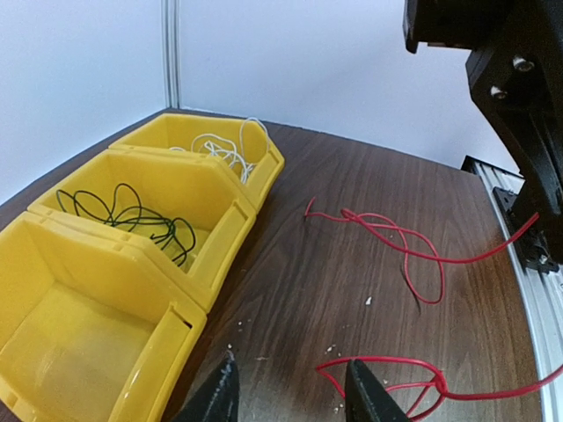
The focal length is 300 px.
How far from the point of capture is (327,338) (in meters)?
0.217

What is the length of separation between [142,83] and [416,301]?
2.208 ft

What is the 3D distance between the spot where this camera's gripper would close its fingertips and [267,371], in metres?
0.114

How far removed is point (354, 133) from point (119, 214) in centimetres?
47.4

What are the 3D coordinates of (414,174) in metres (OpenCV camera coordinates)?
(0.205, -0.074, 0.451)

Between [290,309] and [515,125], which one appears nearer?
[515,125]

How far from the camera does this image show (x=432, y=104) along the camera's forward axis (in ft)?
1.642

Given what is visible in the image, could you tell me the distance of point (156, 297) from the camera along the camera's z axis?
0.580ft

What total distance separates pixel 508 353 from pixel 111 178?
1.419 feet

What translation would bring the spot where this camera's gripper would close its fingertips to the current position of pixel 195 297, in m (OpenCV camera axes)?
(-0.065, 0.000, 0.096)

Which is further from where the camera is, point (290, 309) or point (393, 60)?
point (393, 60)

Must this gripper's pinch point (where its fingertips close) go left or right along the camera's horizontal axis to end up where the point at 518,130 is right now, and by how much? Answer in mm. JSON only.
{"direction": "right", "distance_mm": 81}

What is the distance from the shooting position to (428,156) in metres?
0.561

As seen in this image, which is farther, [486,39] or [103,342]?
[103,342]

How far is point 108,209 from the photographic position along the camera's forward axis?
27.5 centimetres

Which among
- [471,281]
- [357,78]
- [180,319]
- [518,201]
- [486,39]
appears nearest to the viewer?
[486,39]

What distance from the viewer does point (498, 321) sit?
22.9cm

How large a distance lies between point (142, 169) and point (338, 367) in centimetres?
25.5

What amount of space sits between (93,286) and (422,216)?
0.370 meters

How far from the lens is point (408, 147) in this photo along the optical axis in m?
0.565

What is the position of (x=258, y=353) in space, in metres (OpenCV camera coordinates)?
(-0.023, 0.099, 0.202)

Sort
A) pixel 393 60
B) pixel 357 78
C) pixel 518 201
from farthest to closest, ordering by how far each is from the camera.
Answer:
pixel 357 78 → pixel 393 60 → pixel 518 201

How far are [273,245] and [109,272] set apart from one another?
161mm

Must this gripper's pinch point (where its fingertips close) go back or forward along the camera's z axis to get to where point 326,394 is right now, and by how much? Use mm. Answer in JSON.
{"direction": "forward", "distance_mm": 87}

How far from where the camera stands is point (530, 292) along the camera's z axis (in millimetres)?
258

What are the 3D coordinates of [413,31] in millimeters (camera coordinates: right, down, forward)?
(46, -70, 88)

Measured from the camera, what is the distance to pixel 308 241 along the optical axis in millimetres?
305
